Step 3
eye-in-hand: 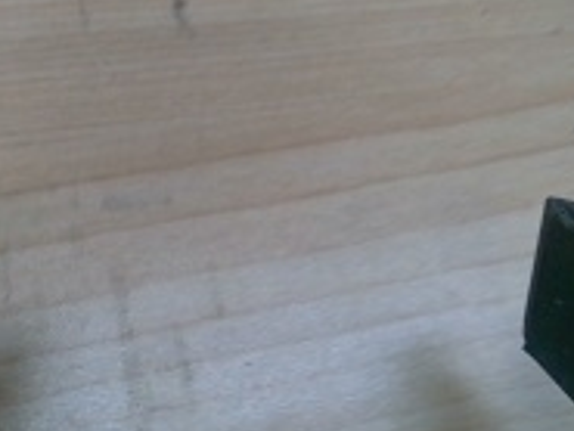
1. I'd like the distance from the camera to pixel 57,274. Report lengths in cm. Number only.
11.6
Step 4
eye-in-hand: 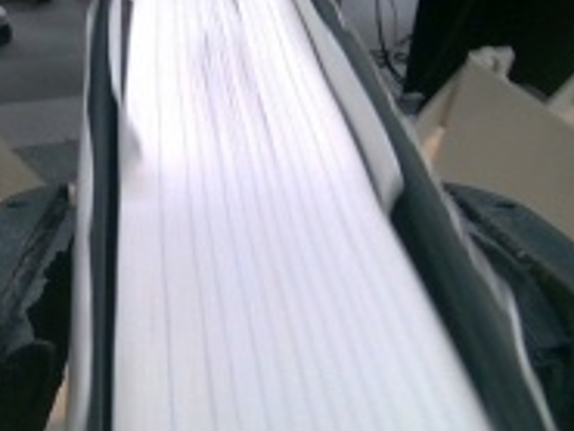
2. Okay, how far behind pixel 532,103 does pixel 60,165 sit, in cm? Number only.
114.8
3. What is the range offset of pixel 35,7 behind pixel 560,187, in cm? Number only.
175.7
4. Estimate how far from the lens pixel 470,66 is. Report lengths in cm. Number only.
27.1
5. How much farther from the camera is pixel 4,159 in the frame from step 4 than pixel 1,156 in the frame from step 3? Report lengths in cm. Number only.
7.3
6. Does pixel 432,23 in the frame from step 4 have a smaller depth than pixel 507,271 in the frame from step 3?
No.
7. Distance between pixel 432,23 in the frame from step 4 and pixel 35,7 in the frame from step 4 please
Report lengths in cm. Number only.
122.3
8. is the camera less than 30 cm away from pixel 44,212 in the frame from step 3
Yes.
